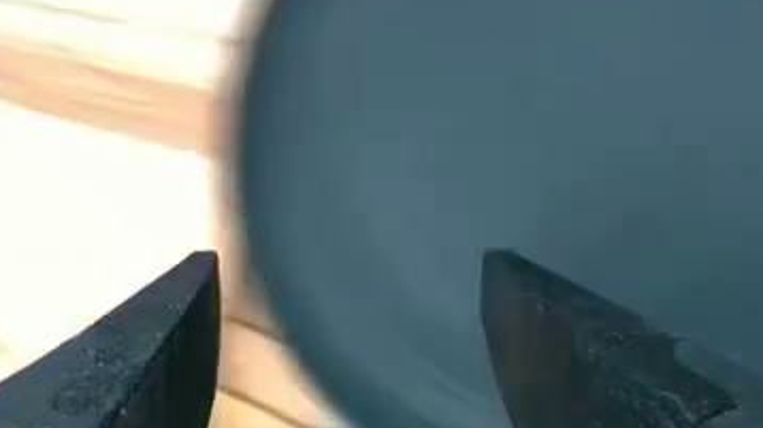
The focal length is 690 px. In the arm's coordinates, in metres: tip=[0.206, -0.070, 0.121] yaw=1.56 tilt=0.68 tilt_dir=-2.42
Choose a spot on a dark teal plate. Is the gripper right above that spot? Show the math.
Dark teal plate: at (619, 90)
Where the gripper would land: (517, 261)
Gap right in the picture ≈ 0.034 m
Gap up in the picture ≈ 0.046 m
Picture right, in the arm's axes = (cos(yaw), sin(yaw)) = (cos(1.56), sin(1.56)) = (0.011, 1.000)
Picture up, in the arm's axes = (-sin(yaw), cos(yaw)) = (-1.000, 0.011)
Move = gap right * picture right + gap up * picture up = 0.034 * (0.011, 1.000) + 0.046 * (-1.000, 0.011) = (-0.046, 0.035) m
Target = tip + move = (0.206, -0.070) + (-0.046, 0.035) = (0.160, -0.035) m
Distance to move = sqrt((-0.046)^2 + 0.035^2) = 0.058 m
Lined up (within 0.02 m)? 0.058 >= 0.02, so no
